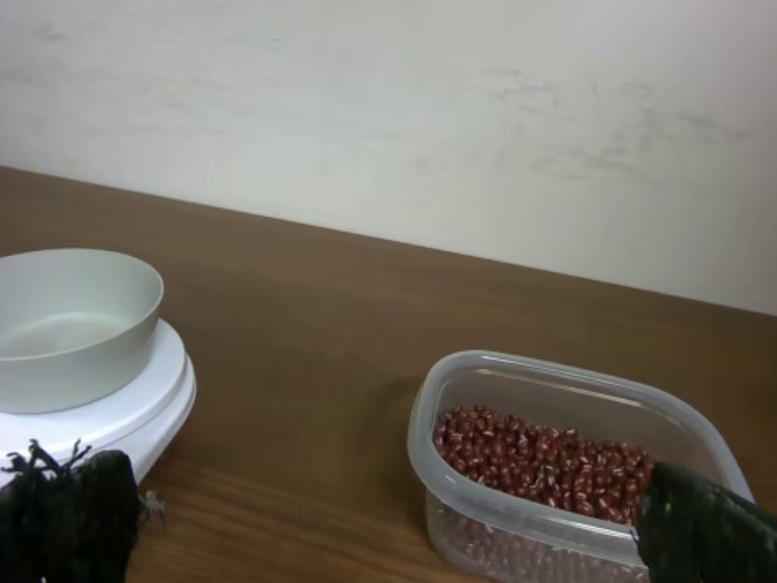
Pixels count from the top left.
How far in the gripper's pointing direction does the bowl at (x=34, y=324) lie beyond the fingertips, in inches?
8.7 in
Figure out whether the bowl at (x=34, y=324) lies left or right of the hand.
Left
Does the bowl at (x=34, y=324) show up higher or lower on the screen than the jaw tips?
Higher
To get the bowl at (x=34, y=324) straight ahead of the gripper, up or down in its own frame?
Down
